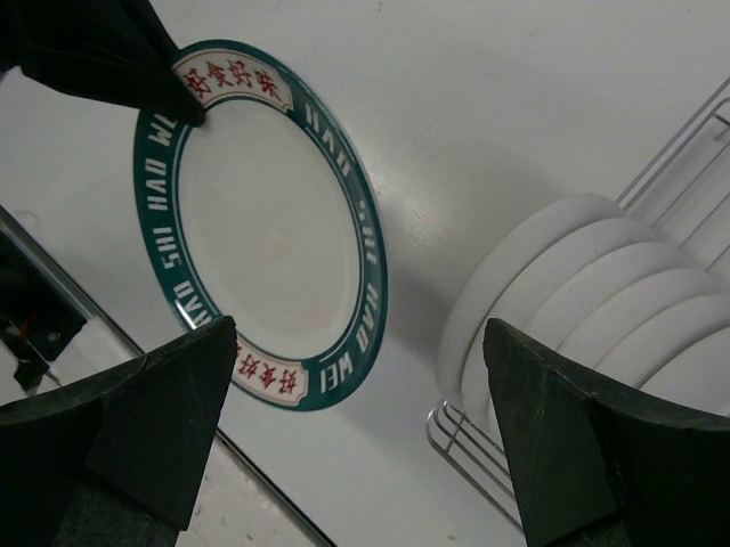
1. how far is the surface at (445,464) from the surface at (295,351) in real life
In m, please.
0.266 metres
2. What's the depth of the surface at (170,247) in this frame? In m, please.
0.293 metres
3. Let me know the depth of the surface at (536,152). In m, please.
0.452 metres
